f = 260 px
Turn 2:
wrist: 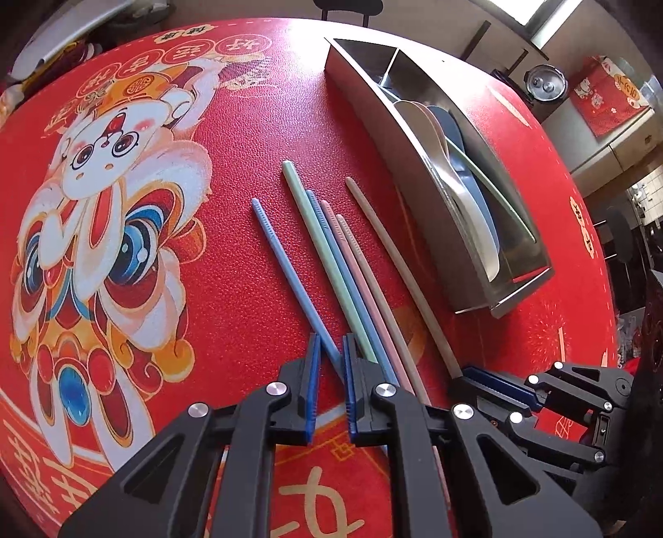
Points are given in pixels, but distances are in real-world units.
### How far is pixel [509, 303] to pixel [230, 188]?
182 millimeters.

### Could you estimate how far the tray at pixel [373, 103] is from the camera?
159 millimeters.

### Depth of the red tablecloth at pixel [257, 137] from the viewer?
162 millimeters.

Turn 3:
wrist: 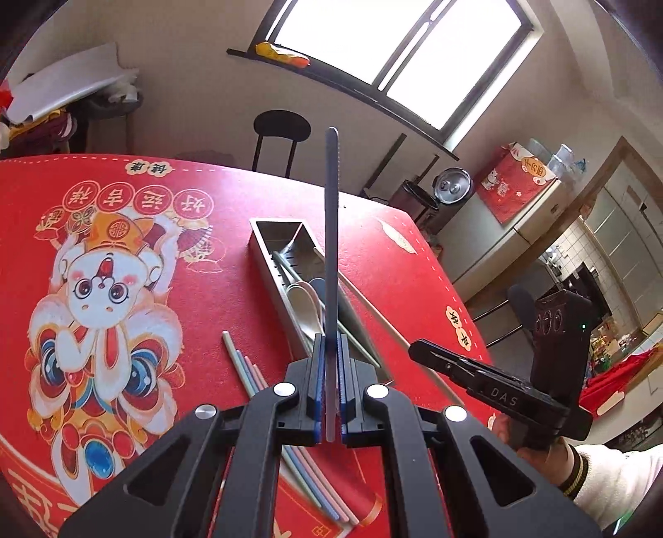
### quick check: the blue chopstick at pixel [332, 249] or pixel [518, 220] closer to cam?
The blue chopstick at pixel [332, 249].

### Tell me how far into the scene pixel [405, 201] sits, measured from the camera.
1334 millimeters.

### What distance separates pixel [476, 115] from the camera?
1278 millimeters.

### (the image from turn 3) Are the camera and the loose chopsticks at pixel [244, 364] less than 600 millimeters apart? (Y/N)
Y.

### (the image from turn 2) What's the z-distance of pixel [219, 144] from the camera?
154 millimeters.

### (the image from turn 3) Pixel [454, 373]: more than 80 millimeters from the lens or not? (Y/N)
Y.

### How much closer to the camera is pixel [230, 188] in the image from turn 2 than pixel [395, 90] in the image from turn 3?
1032 millimeters.

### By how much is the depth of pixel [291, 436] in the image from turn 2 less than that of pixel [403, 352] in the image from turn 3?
324 millimeters.

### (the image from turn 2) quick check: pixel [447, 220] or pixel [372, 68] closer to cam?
Pixel [447, 220].

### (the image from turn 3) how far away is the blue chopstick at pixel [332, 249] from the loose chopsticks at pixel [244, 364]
208 millimeters.

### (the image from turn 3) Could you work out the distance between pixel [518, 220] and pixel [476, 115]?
778 millimeters.

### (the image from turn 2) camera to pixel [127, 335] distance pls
108 millimeters.

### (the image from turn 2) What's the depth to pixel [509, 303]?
119 millimeters.

